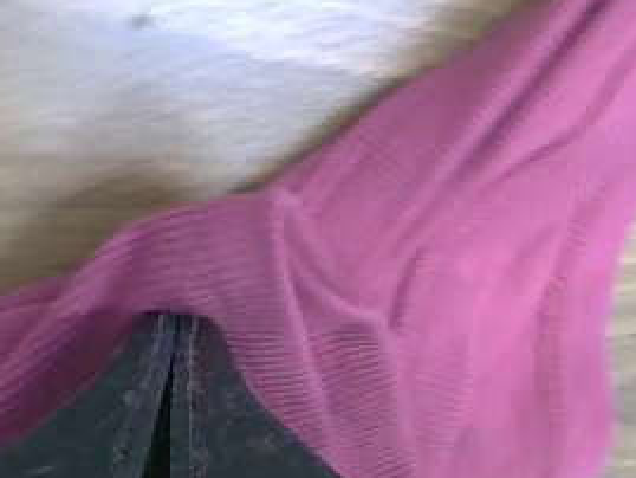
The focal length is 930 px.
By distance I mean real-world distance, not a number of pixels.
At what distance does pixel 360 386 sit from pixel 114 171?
6.2cm

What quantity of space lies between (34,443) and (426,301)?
109mm

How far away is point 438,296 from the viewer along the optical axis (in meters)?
0.188

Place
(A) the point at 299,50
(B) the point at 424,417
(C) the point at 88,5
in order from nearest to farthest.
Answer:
(C) the point at 88,5
(A) the point at 299,50
(B) the point at 424,417

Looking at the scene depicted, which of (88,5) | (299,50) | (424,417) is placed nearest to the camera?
(88,5)

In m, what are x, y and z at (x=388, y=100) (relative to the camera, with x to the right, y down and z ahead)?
(0.013, -0.026, 0.179)

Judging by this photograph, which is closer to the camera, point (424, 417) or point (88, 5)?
point (88, 5)

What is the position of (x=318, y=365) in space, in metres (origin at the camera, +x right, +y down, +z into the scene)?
(0.000, 0.023, 0.172)

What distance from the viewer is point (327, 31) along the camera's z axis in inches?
6.73

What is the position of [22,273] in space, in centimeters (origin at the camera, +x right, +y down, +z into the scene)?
(-5.1, 0.6, 15.4)

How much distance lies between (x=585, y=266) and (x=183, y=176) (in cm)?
9.5

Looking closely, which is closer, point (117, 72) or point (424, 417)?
point (117, 72)

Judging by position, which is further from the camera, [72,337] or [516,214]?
[516,214]

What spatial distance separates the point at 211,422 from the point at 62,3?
81 mm

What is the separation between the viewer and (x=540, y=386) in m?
0.212

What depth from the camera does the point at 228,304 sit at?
0.156m

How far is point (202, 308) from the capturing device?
15.5 cm

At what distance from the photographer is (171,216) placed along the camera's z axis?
0.158 metres

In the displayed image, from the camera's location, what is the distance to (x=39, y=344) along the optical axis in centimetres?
14.9

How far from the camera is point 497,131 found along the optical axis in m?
0.184

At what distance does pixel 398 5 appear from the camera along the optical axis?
17.7cm

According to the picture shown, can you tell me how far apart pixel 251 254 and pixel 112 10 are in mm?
47
